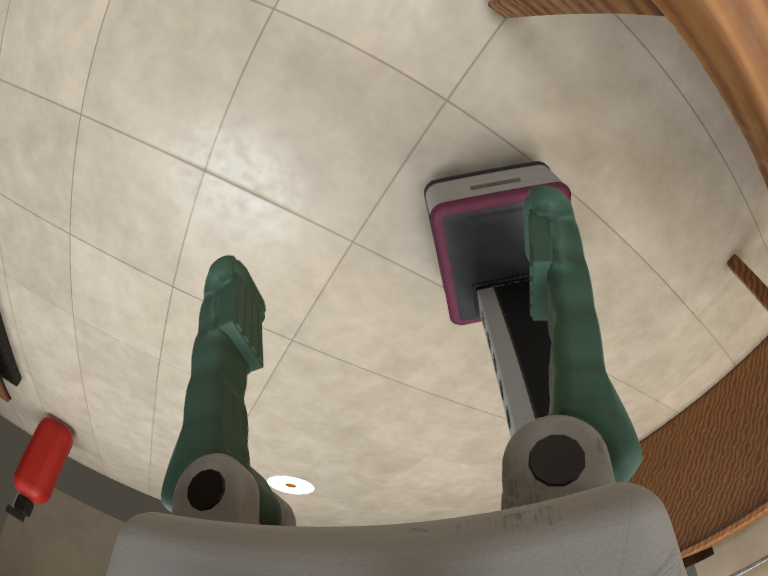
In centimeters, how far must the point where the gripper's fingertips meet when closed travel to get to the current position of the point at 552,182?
89.9

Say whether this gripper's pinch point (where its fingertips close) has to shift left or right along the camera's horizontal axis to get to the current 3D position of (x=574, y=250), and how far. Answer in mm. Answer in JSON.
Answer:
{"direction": "right", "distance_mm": 53}

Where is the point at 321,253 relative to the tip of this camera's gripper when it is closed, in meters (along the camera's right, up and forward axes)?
(-0.214, 0.105, 1.148)

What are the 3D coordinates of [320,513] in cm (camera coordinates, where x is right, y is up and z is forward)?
(-56.7, -201.4, 293.5)

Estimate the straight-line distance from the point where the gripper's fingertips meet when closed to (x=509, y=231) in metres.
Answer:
0.890

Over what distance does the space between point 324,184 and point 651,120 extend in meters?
1.104

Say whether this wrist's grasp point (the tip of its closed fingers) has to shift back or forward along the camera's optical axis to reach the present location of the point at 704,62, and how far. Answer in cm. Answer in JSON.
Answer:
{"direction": "forward", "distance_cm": 12.7}

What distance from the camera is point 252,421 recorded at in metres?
1.963

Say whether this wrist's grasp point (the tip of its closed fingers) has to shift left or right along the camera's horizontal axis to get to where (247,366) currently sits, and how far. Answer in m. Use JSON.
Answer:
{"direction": "left", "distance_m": 0.043}

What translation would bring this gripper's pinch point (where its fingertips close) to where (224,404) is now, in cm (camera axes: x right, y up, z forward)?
(-4.0, -4.3, -4.9)

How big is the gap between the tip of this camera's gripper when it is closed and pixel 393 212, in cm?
107.7

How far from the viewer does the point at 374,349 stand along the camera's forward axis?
1573mm

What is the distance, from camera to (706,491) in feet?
5.147

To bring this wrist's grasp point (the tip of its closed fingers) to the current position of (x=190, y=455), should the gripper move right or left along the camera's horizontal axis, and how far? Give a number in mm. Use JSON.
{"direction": "left", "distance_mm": 43}

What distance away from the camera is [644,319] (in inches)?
58.22

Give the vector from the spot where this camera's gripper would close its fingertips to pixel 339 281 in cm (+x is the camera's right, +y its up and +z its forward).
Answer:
(-16.0, 1.0, 122.1)

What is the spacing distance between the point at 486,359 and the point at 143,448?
103.27 inches

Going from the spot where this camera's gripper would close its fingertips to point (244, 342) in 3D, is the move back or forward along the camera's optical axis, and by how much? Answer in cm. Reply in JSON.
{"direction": "back", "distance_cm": 2.5}

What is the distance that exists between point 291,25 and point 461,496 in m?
3.106

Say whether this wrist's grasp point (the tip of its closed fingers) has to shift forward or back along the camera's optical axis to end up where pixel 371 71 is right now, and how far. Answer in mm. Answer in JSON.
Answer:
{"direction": "forward", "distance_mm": 782}
